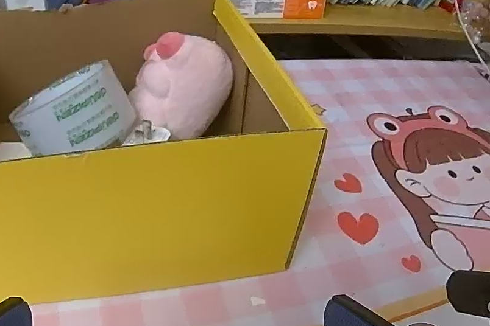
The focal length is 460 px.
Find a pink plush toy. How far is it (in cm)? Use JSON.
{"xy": [183, 87], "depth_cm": 32.9}
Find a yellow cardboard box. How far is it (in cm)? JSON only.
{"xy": [216, 205], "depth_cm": 24.1}
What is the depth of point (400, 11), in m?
0.581
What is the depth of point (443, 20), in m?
0.582
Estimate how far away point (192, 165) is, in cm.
21.9
